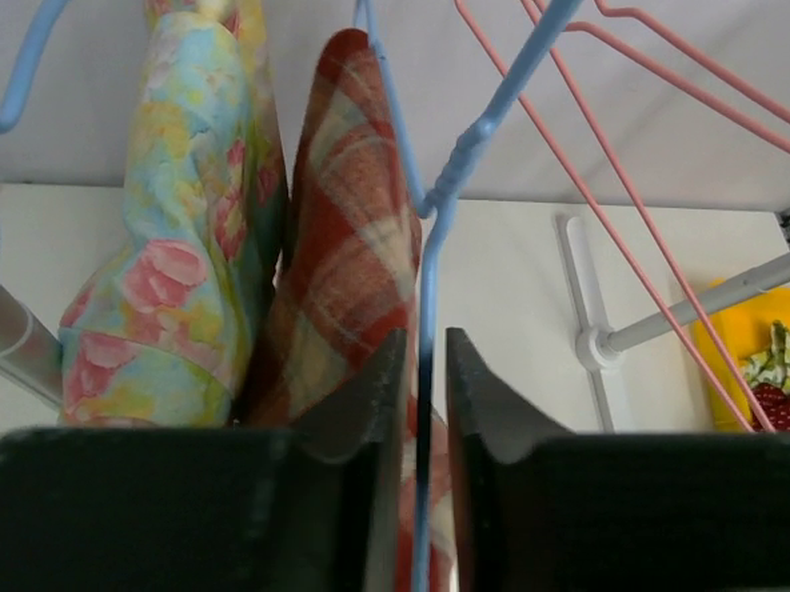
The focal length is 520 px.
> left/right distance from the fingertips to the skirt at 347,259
Left 29 mm.
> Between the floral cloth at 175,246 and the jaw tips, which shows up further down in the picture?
The jaw tips.
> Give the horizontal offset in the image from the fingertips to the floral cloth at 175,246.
Left 104 mm.
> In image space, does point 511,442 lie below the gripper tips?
Yes.
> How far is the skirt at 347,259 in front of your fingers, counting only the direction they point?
43 mm.
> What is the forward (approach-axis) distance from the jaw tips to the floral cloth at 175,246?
64 mm.
